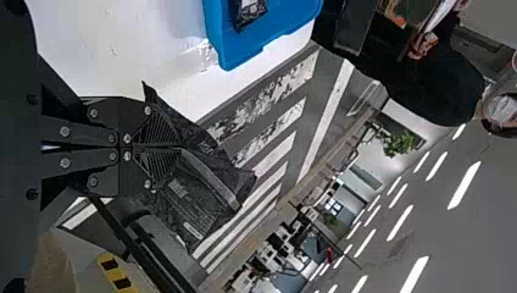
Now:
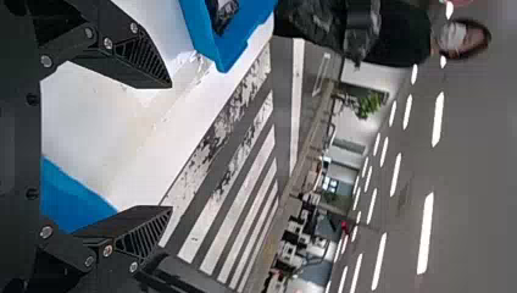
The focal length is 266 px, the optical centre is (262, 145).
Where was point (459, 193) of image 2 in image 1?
[455, 267]
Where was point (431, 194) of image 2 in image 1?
[425, 257]
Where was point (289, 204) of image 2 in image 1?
[285, 210]
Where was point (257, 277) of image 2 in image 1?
[230, 265]
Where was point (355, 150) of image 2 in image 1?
[370, 184]
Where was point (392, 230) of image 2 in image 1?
[374, 274]
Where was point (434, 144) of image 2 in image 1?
[450, 208]
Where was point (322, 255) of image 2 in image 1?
[300, 270]
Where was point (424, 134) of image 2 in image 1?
[444, 194]
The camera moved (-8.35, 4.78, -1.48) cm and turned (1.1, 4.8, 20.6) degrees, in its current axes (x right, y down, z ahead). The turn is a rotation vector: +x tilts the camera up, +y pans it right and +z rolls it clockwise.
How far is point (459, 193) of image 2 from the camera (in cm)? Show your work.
In image 1: (455, 267)
Lens distortion: small
Without the rotation = (455, 267) rotated by (-1.1, -4.8, -20.6) degrees = (453, 198)
Disparity in x = 453 - 459 = -6 px, too small to triangulate
Estimated depth: about 346.3 cm
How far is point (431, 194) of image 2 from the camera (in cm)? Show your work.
In image 1: (425, 257)
Lens distortion: small
Without the rotation = (425, 257) rotated by (-1.1, -4.8, -20.6) degrees = (425, 199)
Disparity in x = 425 - 431 = -6 px, too small to triangulate
Estimated depth: about 415.8 cm
